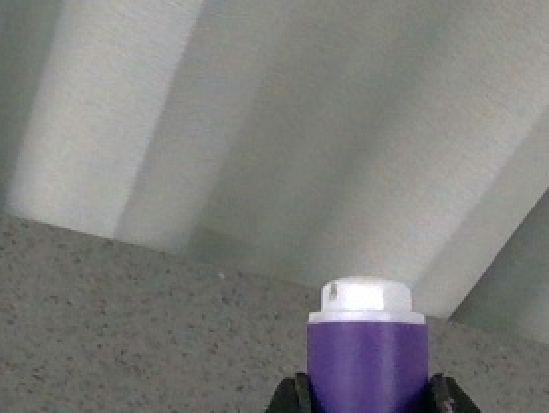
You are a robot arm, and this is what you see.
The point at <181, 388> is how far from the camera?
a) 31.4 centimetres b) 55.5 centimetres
a
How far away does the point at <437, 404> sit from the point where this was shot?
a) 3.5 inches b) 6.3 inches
a
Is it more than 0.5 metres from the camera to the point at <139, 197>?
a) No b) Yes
a
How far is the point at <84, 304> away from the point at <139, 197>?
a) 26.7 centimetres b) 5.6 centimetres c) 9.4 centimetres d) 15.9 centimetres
b
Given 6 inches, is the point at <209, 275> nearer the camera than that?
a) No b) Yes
a
